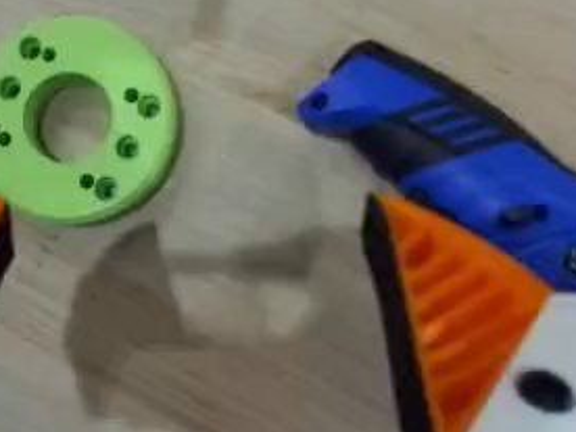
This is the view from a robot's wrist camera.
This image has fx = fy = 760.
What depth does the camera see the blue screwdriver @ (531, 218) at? Around 292 millimeters.
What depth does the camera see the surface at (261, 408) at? Around 321 millimeters.
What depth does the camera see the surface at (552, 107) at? Around 333 millimeters.
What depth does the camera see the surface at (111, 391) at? Around 320 millimeters.
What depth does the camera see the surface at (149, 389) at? Around 320 millimeters.
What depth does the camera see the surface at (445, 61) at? Around 333 millimeters.
